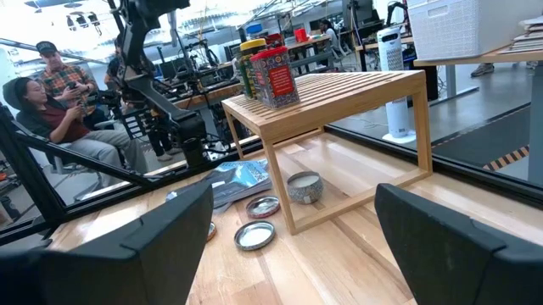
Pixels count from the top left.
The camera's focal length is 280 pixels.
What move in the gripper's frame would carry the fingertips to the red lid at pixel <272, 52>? left by 0.8 cm, then up by 5.2 cm, then forward by 30.1 cm
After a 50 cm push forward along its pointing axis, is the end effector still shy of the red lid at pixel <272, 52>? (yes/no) no
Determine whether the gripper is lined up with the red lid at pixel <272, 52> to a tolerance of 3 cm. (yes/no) no
